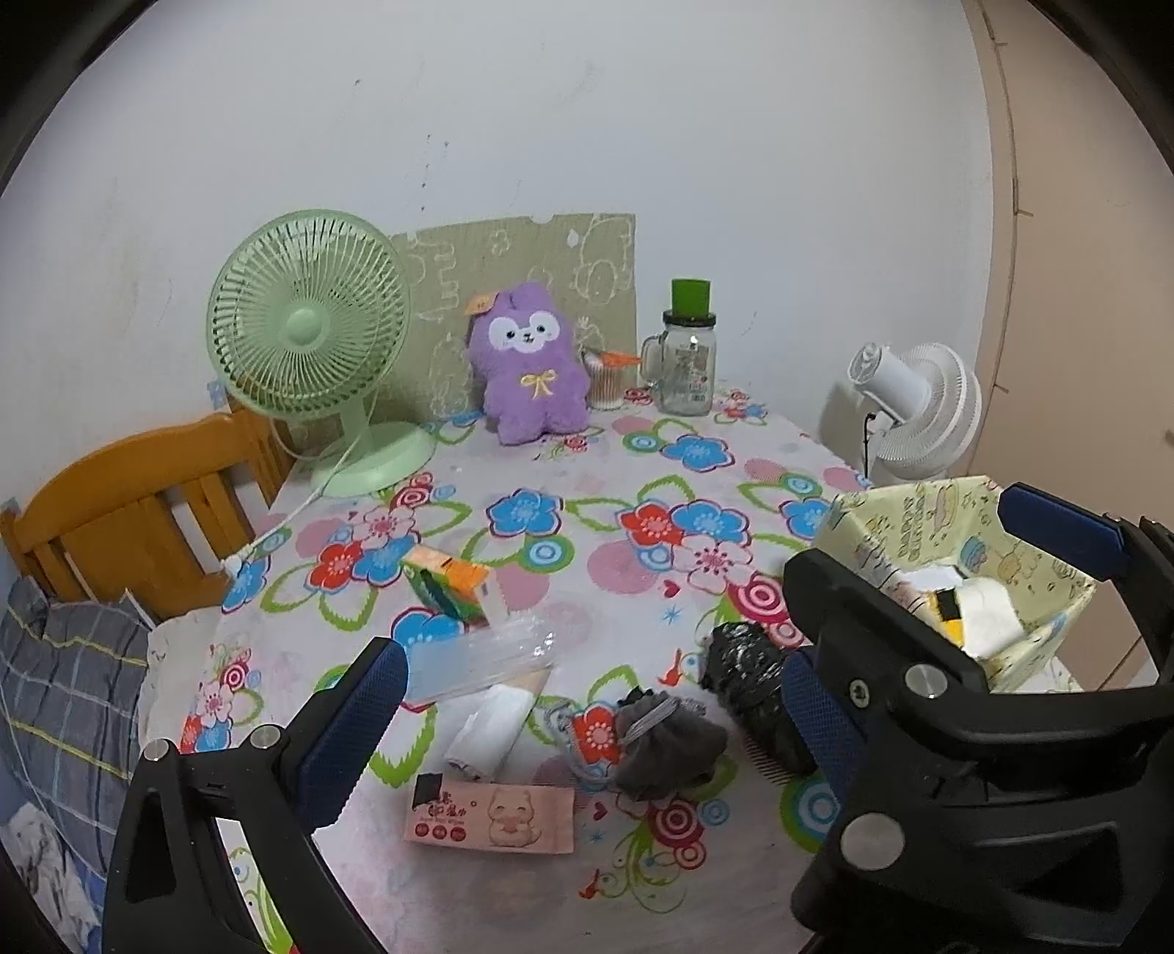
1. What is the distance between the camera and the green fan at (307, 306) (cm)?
Its depth is about 31.8 cm.
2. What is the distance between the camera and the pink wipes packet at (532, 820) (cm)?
Its depth is about 19.5 cm.
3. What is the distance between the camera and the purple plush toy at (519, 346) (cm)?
Its depth is about 53.0 cm.
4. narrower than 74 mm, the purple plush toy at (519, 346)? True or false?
false
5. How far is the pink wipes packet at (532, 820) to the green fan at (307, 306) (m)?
I get 0.431 m.
